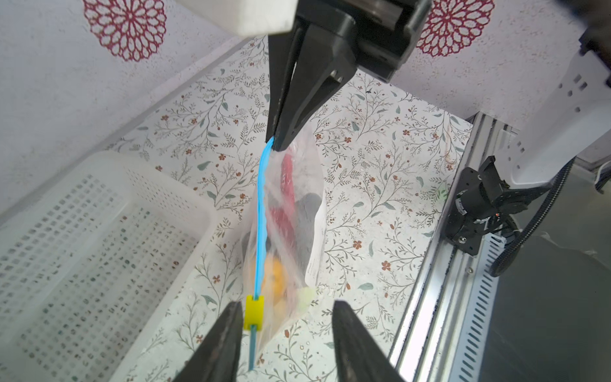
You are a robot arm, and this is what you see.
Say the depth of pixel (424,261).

18.0 in

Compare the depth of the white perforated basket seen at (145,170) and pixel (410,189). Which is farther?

pixel (410,189)

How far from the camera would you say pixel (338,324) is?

3.2 in

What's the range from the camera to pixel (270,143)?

6.3 in

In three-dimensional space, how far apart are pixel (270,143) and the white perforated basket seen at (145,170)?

12.2 in

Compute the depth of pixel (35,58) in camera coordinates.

13.7 in

